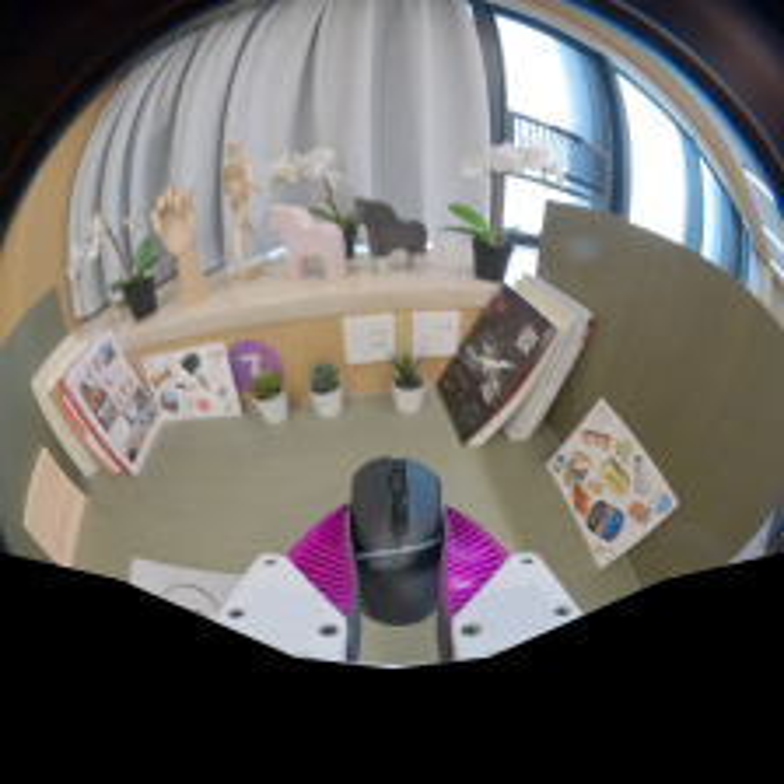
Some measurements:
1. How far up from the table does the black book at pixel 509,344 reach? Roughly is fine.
203 mm.
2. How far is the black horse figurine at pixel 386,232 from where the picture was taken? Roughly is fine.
494 mm.
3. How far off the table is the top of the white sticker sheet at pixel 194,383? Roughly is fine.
132 mm.
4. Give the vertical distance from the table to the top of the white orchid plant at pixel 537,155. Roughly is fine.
469 mm.
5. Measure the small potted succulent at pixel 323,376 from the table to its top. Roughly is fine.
89 mm.
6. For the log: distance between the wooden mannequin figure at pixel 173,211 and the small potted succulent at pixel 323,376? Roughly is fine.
426 mm.
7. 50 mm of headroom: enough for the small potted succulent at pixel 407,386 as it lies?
No.
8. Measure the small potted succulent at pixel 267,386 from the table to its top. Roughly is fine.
88 mm.
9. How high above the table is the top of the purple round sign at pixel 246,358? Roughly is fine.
133 mm.
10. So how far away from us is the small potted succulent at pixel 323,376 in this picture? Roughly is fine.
509 mm.
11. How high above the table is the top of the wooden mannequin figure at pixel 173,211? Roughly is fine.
423 mm.
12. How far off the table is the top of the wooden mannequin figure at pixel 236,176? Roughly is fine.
494 mm.
